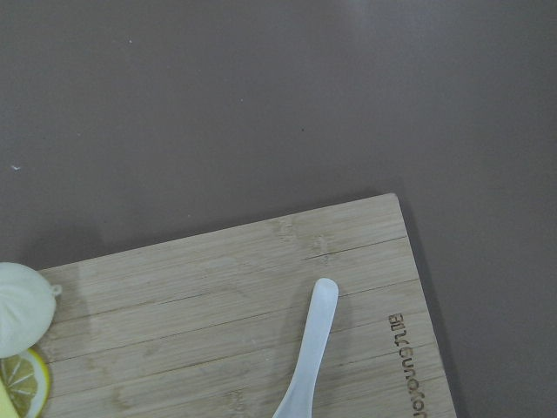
Estimate how far from the lens pixel (97,183) is.
Answer: 306mm.
What's the distance to pixel (121,258) from the camera position?
Answer: 285mm.
Report the depth value at pixel (250,279).
Answer: 286mm.
